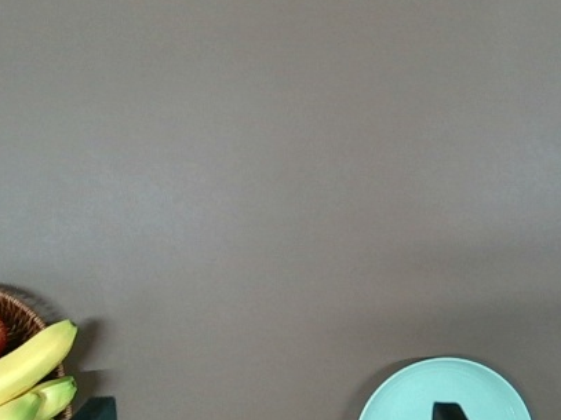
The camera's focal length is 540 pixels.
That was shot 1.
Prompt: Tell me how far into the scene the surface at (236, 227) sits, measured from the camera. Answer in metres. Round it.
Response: 0.60 meters.

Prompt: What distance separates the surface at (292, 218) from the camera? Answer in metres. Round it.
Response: 0.60 meters.

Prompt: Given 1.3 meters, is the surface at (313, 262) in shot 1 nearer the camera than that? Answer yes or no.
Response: Yes.

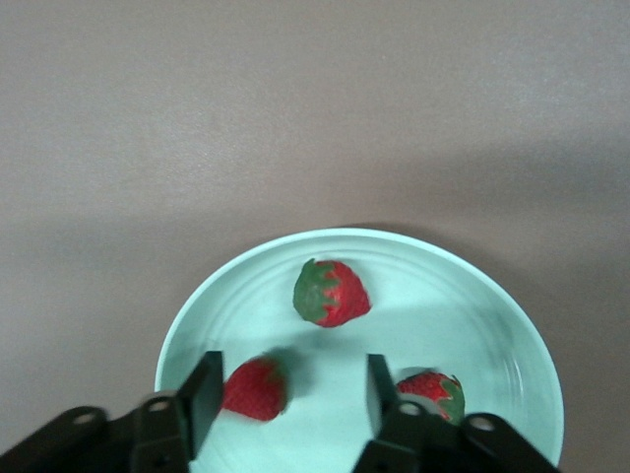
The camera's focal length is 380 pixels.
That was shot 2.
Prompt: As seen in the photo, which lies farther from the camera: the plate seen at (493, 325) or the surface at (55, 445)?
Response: The plate seen at (493, 325).

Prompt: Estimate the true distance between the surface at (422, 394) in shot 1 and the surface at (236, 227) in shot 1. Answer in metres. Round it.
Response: 0.28 meters.

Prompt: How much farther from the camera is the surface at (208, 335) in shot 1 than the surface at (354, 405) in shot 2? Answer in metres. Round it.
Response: 0.38 meters.

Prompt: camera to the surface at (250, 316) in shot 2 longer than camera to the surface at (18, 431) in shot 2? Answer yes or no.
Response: No.

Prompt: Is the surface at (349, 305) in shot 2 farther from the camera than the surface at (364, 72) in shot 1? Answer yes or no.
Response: No.

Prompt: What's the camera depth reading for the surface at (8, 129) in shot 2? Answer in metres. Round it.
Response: 0.21 meters.

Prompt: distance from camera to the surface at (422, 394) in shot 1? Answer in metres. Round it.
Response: 0.58 meters.

